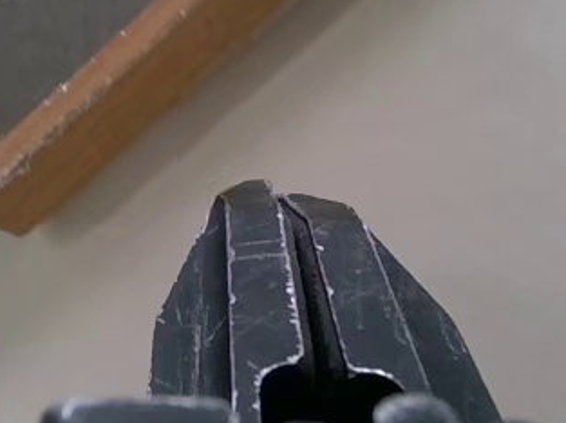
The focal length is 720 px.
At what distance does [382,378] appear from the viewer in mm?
63

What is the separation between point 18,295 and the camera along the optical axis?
16.8 centimetres

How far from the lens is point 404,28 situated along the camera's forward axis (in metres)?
0.15

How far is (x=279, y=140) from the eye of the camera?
156 millimetres

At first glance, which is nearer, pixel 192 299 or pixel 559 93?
pixel 192 299

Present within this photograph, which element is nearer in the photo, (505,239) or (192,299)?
(192,299)

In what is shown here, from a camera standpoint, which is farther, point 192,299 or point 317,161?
point 317,161

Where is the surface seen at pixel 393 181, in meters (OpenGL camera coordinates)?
(0.021, 0.006, -0.142)

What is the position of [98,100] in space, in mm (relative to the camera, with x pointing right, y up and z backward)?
(-41, 25, -157)

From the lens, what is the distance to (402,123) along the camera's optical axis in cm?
14.6

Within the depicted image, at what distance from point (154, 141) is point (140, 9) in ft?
0.10

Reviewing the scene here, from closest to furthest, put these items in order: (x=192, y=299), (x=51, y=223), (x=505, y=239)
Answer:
(x=192, y=299) < (x=505, y=239) < (x=51, y=223)

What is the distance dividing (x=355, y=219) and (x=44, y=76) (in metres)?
0.10

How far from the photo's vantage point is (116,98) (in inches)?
6.25

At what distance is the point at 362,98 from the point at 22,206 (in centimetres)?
8.3

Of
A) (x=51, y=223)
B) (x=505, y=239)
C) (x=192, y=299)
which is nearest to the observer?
(x=192, y=299)

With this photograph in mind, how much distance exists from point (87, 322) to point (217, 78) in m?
0.06

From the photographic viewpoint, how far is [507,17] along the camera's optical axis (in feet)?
0.48

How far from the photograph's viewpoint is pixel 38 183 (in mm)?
164

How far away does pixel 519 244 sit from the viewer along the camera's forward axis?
0.13 metres

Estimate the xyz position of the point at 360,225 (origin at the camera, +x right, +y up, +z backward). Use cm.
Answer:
(0.9, -0.1, -8.2)

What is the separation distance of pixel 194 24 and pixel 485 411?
115 millimetres
